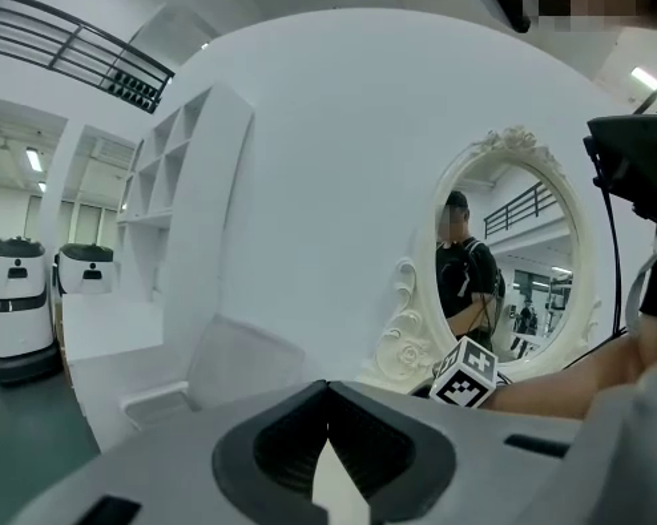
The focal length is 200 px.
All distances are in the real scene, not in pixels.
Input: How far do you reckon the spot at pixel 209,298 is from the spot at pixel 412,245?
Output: 0.810 m
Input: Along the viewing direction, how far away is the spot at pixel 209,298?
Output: That's 0.776 m.
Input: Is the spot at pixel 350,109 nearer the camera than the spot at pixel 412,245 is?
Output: No
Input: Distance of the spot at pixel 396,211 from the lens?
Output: About 0.574 m.
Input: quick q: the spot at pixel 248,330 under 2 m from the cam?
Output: Yes
